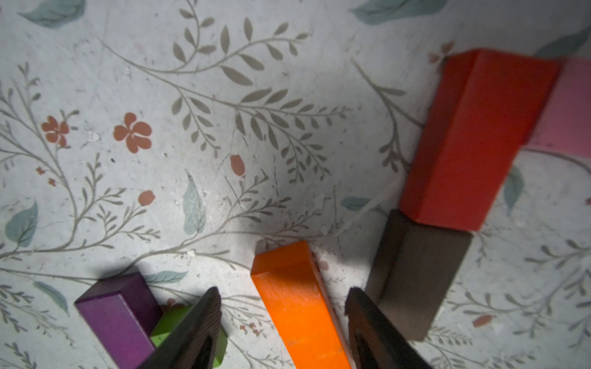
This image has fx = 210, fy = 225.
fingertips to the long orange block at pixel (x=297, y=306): right: 5 millimetres, down: 9 millimetres, forward: 3 millimetres
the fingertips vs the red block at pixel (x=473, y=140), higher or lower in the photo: lower
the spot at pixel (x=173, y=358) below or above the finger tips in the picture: below
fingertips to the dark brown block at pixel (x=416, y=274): right: 57 millimetres, up: 11 millimetres, forward: 3 millimetres
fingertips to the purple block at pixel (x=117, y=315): left: 88 millimetres, down: 18 millimetres, forward: 3 millimetres
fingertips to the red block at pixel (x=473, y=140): right: 67 millimetres, up: 66 millimetres, forward: 11 millimetres
